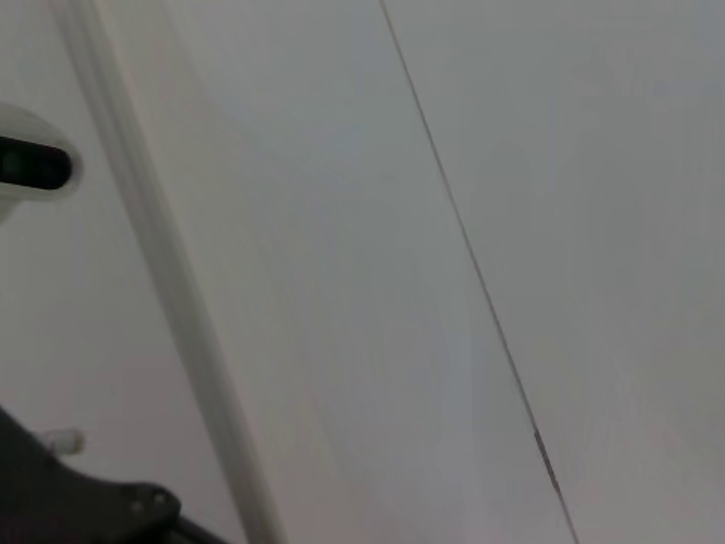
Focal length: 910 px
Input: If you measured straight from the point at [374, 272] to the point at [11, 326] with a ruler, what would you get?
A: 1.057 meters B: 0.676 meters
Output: B
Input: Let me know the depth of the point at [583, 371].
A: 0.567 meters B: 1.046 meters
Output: A
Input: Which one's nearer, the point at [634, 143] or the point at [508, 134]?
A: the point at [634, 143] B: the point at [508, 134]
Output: A
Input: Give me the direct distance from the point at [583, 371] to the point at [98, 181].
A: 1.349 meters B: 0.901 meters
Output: B
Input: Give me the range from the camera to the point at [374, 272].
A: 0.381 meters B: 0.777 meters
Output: B
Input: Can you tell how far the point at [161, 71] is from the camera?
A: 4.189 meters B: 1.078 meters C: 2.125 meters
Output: B
